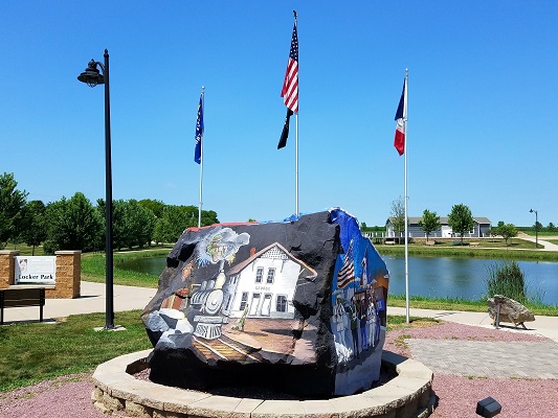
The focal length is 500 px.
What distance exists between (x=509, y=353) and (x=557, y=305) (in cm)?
1105

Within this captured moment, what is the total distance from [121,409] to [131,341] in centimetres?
461

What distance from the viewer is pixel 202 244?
6.53 meters

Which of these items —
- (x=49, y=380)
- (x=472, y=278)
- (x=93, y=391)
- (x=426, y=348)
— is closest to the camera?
(x=93, y=391)

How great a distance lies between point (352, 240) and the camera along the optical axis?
6018 mm

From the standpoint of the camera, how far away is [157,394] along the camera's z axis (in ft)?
17.2

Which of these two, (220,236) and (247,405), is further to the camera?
(220,236)

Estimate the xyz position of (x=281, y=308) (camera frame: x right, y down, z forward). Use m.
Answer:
(0.02, 1.09, 5.49)

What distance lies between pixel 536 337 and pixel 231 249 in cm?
859

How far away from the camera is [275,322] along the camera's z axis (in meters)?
5.41

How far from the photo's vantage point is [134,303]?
15791 mm

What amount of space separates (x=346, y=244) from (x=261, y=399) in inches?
77.1

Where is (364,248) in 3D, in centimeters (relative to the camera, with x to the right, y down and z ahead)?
(109, 50, 635)

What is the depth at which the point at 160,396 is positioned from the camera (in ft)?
16.9

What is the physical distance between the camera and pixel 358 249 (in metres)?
6.16

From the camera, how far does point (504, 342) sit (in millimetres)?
10768

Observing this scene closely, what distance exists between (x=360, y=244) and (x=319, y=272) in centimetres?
96

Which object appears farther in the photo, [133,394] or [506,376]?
[506,376]

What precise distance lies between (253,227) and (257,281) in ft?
2.64

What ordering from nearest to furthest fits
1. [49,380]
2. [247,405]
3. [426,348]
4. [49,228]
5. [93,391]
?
[247,405] → [93,391] → [49,380] → [426,348] → [49,228]

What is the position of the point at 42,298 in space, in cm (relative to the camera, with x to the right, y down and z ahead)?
(-573, 217, 1228)

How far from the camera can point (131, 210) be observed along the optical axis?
6995 cm

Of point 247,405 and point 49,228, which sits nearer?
point 247,405
